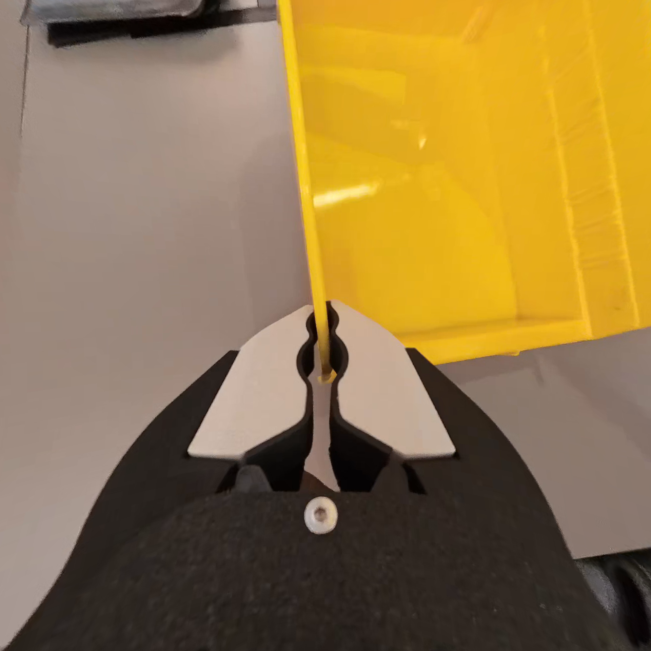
estimated 3D distance, the spot at column 616, row 77 to the spot at column 43, row 176: 48.5 centimeters
measured distance the spot at column 274, row 306 to the spot at column 240, row 185: 13.2 centimeters
the spot at column 274, row 306 z-depth: 25.2 centimeters
